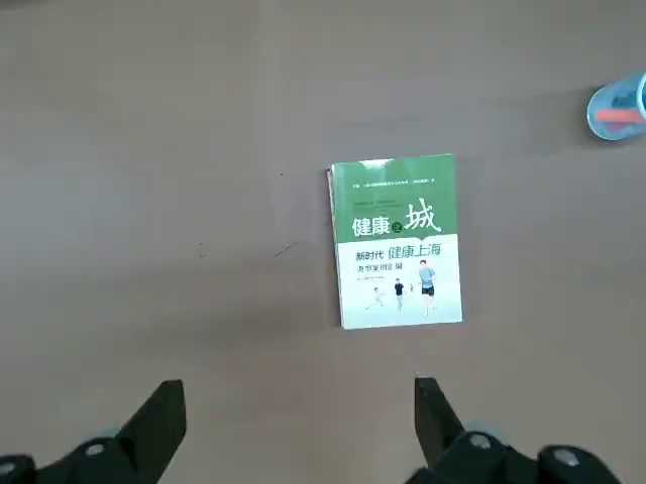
Q1. Project the fingertip-to-green-and-white book at pixel (398, 242) vector onto the approach axis: how long is it?
a: 0.586 m
b: 0.407 m
A1. b

Q2. how much do i slide the jaws over and up or down so they're lined up on the green-and-white book at pixel (398, 242)
a: 0.112 m to the right, 0.009 m up
b: 0.112 m to the left, 0.009 m up
A2. a

